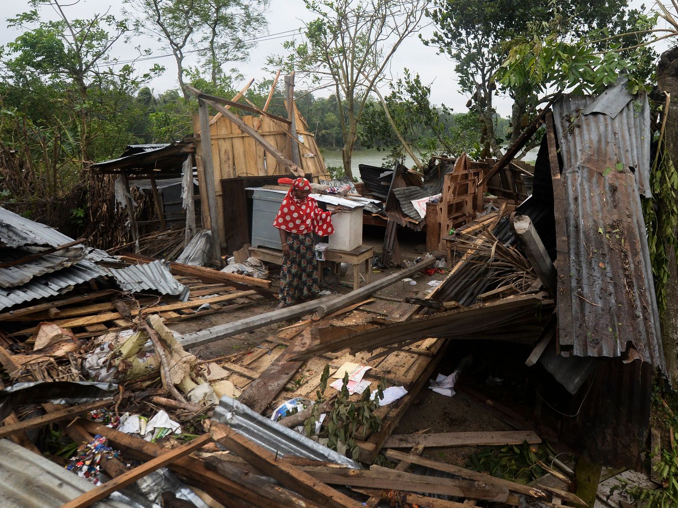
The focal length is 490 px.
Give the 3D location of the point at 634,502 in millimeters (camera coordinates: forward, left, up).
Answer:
(4020, -2537, -2129)

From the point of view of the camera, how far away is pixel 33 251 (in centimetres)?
692

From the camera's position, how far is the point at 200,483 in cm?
350

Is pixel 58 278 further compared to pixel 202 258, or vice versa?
pixel 202 258

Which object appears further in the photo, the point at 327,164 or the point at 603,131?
the point at 327,164

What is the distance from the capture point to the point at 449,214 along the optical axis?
10.6m

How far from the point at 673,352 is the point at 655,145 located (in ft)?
8.56

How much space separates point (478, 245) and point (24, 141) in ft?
37.1

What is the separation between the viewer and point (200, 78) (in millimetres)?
20964

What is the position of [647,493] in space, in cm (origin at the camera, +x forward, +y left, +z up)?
(400, -264, -205)

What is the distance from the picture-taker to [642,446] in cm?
417

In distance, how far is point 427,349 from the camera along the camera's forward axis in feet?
18.8

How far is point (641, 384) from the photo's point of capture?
13.2ft

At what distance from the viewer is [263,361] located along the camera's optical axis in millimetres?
5893

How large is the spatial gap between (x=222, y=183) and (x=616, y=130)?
24.4ft

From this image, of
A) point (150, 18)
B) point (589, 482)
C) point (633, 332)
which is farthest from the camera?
point (150, 18)

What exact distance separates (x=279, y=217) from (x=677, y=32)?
5.47 m

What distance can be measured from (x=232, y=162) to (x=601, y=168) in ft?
26.2

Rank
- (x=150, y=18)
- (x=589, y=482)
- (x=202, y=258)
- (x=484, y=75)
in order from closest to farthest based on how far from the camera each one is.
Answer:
(x=589, y=482) < (x=202, y=258) < (x=484, y=75) < (x=150, y=18)

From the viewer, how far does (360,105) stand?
628 inches

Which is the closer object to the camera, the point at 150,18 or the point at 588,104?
the point at 588,104

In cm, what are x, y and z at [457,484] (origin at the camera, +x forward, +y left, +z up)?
(342, -85, -164)

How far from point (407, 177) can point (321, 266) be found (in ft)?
18.3
